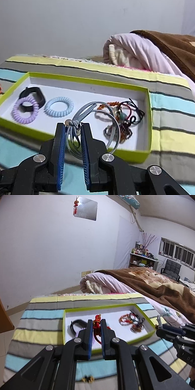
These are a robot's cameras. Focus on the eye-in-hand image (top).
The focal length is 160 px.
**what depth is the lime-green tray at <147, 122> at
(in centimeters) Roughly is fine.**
26 cm from the camera.

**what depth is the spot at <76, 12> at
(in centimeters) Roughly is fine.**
113 cm from the camera.

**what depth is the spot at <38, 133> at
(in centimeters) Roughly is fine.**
22 cm from the camera.

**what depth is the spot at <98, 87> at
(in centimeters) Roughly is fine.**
33 cm from the camera.

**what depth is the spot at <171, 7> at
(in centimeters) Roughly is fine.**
131 cm from the camera.

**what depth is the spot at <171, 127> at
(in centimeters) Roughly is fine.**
26 cm from the camera.

